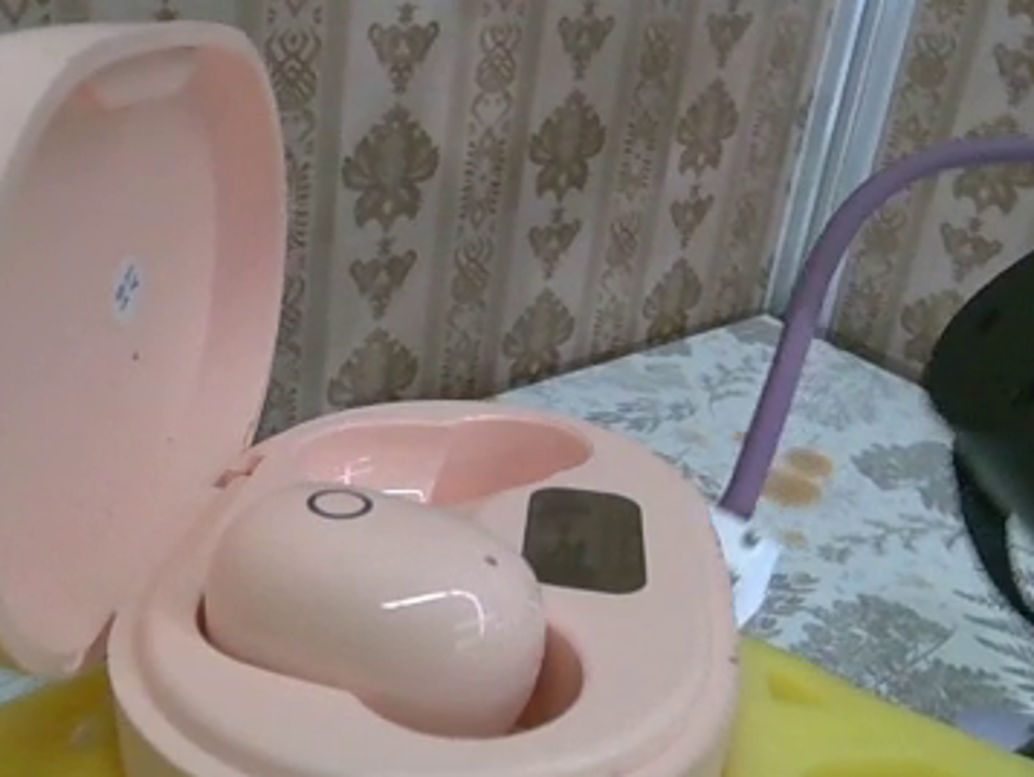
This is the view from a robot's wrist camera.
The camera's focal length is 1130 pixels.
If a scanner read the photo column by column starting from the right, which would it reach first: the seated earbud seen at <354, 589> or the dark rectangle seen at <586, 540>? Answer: the dark rectangle
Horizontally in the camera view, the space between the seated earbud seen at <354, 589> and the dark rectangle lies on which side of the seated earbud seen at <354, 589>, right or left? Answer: right
